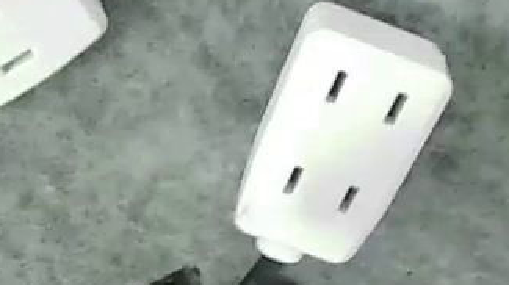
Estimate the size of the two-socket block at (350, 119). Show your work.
Real size ≈ 5.7 cm
Edges: (292, 262), (389, 25)
Apparent size = √((389 − 292)² + (262 − 25)²) = 256 px
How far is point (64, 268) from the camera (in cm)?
18.0
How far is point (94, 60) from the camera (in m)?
0.157
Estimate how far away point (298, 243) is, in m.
0.153
